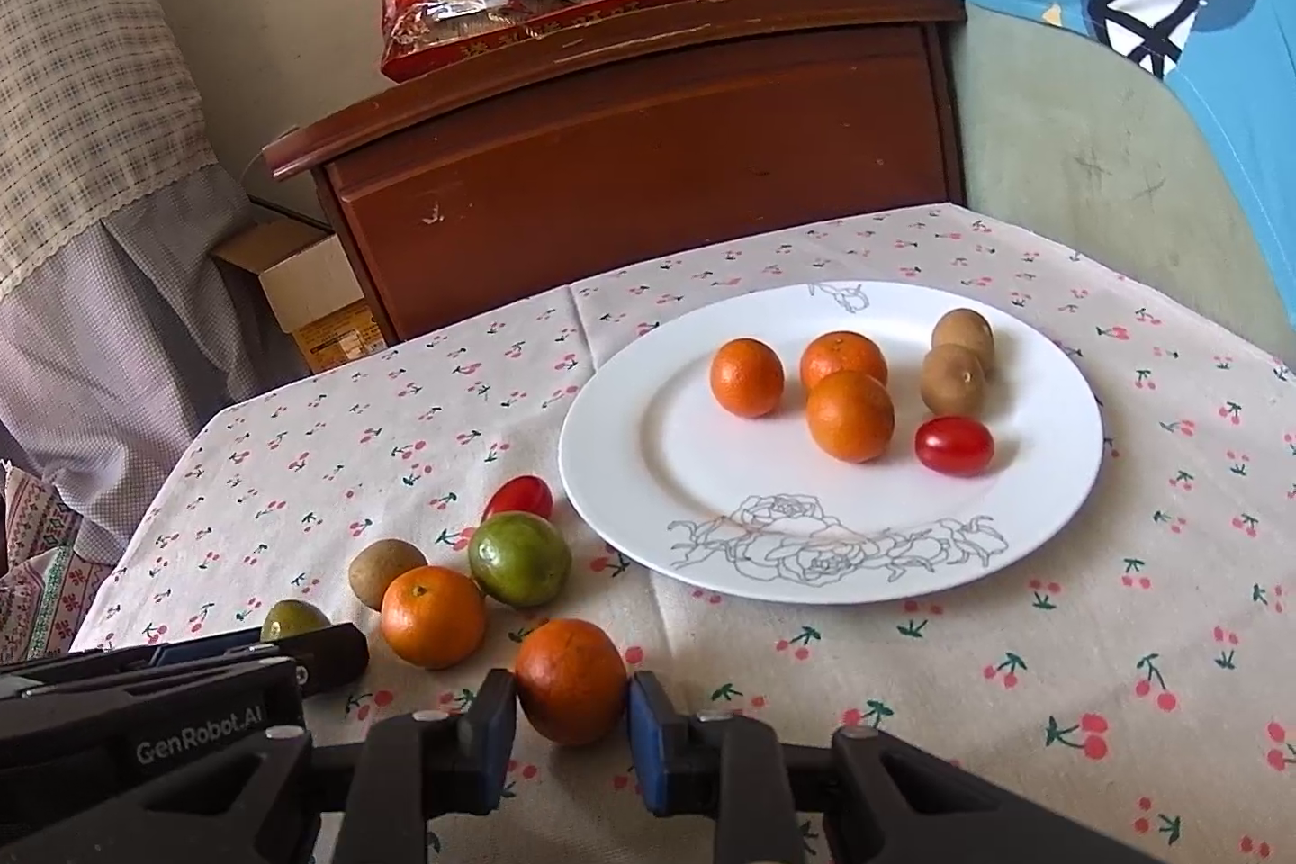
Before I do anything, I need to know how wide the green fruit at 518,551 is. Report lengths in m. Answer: 0.032 meters
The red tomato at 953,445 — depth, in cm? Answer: 18.2 centimeters
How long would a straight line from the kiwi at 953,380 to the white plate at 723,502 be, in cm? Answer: 9.3 centimeters
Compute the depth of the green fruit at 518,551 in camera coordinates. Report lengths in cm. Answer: 20.0 centimeters
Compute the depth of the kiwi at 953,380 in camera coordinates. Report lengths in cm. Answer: 19.9 centimeters
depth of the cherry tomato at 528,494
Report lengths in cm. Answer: 23.5 centimeters
